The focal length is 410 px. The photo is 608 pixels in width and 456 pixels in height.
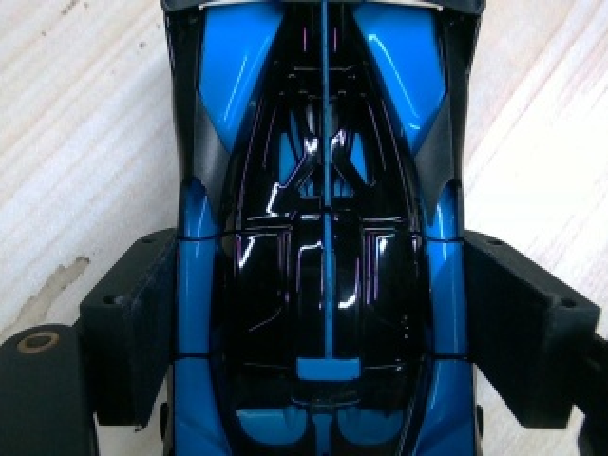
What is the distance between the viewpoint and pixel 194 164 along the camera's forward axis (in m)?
0.079

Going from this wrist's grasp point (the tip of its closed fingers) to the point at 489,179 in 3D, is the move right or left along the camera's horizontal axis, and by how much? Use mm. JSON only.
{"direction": "right", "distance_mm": 49}

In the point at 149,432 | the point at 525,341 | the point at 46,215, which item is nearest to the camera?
the point at 525,341

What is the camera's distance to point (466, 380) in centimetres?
7.8

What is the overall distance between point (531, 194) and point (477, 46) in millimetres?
46

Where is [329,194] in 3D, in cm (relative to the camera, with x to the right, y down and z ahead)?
(0.5, -0.6, 7.7)

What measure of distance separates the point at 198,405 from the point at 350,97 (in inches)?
2.53

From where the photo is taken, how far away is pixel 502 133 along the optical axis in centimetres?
12.0

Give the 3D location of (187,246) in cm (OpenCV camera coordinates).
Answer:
(-2.3, 0.3, 7.9)

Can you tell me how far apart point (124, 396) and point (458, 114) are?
3.11 inches

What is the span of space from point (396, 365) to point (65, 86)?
11.9cm

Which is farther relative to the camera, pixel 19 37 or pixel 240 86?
pixel 19 37

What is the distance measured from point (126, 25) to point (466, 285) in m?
0.119

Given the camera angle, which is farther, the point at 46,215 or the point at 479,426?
the point at 46,215

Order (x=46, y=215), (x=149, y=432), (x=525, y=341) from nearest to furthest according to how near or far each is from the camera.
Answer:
(x=525, y=341), (x=149, y=432), (x=46, y=215)

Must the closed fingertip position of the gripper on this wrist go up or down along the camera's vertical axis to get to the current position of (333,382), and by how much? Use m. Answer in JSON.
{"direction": "down", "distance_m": 0.019}

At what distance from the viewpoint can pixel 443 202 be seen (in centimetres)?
8.1

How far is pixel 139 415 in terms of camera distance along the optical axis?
0.065m

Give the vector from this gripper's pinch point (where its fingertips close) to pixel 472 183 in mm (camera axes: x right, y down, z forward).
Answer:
(44, -20, 4)

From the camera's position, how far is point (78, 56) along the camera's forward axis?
0.395 ft

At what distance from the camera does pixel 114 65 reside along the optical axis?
0.120 metres

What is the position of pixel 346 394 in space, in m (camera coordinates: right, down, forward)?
(0.007, 0.029, 0.073)

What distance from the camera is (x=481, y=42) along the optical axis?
0.124 m

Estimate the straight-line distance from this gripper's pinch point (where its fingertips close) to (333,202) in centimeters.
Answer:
3.9

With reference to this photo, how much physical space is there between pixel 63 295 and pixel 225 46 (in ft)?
0.265

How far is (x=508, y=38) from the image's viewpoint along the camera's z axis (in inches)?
4.91
